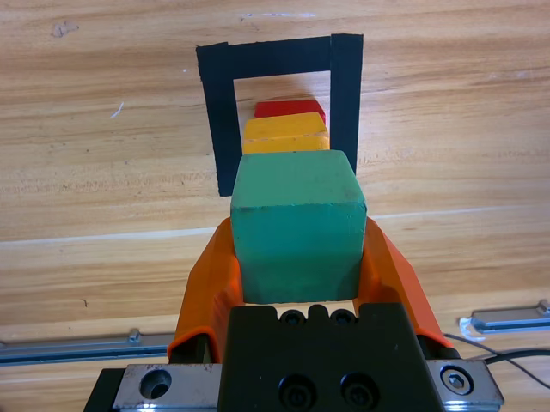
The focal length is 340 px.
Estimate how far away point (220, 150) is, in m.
0.238
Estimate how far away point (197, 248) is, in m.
0.278
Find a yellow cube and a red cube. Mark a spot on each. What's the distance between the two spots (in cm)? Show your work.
Yellow cube: at (286, 132), depth ≈ 16.1 cm
Red cube: at (290, 107), depth ≈ 21.2 cm
Offset in the image plane ≈ 2.8 cm
Depth offset = 21.2 - 16.1 = 5.1 cm
Straight-line distance = √(offset in the image plane² + depth offset²) = √(2.8² + 5.1²) = 5.8 cm
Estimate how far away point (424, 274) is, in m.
0.297
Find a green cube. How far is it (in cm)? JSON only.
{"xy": [296, 225], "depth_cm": 10.6}
